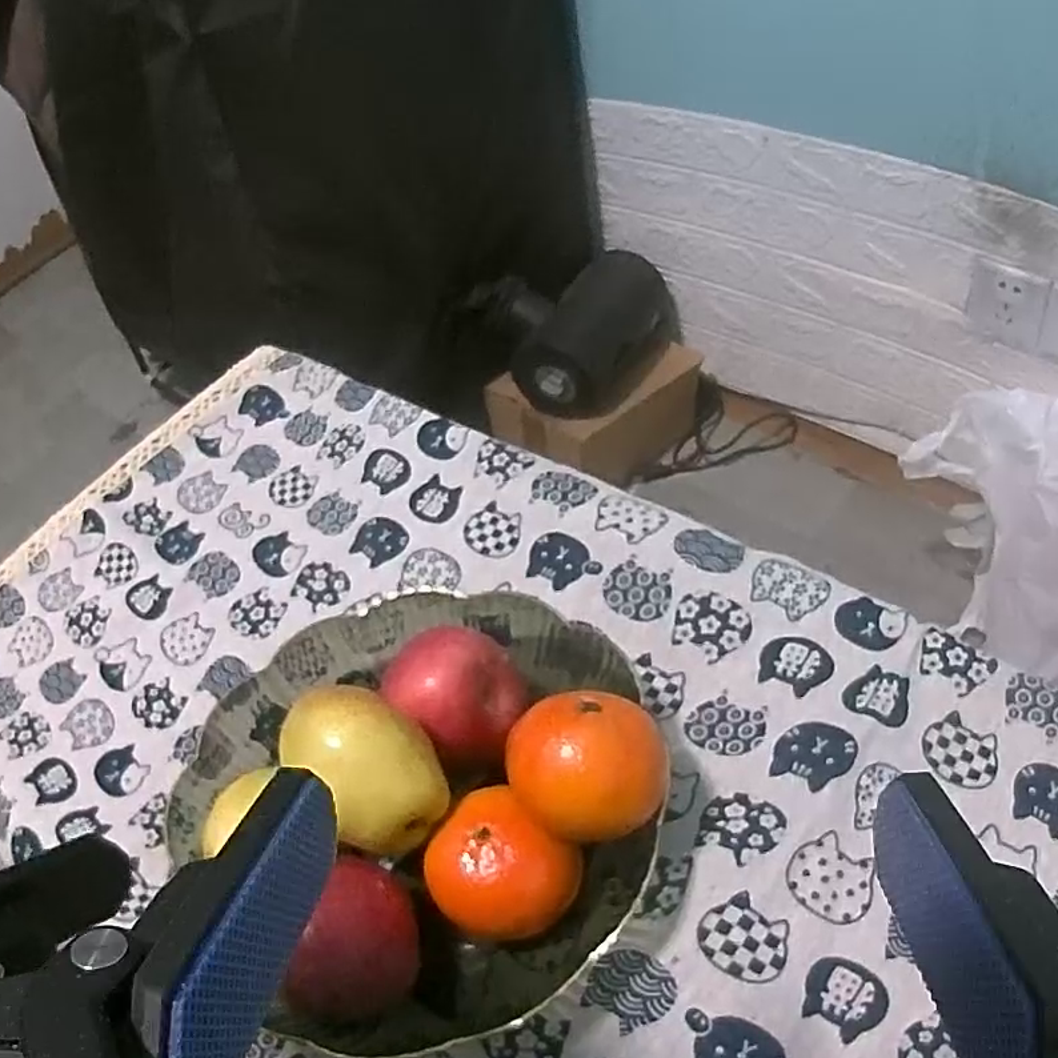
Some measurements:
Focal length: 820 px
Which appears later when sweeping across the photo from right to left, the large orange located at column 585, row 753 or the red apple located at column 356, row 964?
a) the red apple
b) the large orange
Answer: a)
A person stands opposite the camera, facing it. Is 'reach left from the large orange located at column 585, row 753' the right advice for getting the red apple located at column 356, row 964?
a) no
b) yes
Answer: a)
